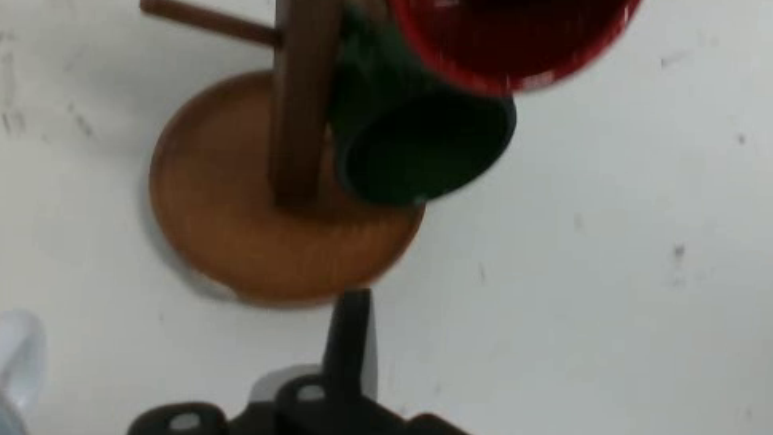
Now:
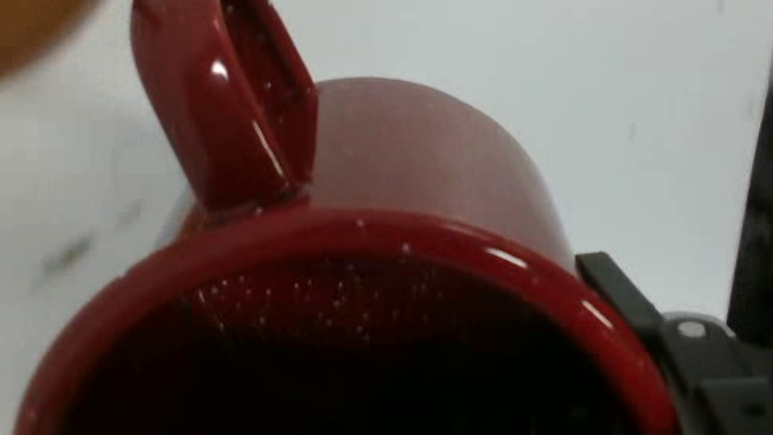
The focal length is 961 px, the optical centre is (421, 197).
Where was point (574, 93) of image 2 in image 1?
[720, 384]
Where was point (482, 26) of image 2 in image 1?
[657, 327]
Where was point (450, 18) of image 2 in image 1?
[636, 318]
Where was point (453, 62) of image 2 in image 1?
[637, 348]
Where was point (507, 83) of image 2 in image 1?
[674, 369]
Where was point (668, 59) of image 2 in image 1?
out of view
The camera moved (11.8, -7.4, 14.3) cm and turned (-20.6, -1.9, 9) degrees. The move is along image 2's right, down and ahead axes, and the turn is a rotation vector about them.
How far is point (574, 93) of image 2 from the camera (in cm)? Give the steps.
In image 1: (720, 384)
Lens distortion: small
Without the rotation = (720, 384) rotated by (20.6, 1.9, -9) degrees = (755, -17)
Disparity in x = 755 - 574 = 181 px
Pixels from centre = 755 - 421 = 334 px
Depth = (focal length × move right - pixels from centre × move ahead) / disparity = (961 × 11.8 - 334 × 14.3) / 181 = (11339.8 - 4776.2) / 181 = 6563.6 / 181 = 36.3 cm
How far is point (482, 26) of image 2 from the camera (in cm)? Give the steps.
In image 1: (657, 327)
Lens distortion: small
Without the rotation = (657, 327) rotated by (20.6, 1.9, -9) degrees = (687, -65)
Disparity in x = 687 - 482 = 205 px
Pixels from centre = 687 - 421 = 266 px
Depth = (focal length × move right - pixels from centre × move ahead) / disparity = (961 × 11.8 - 266 × 14.3) / 205 = (11339.8 - 3803.8) / 205 = 7536 / 205 = 36.8 cm
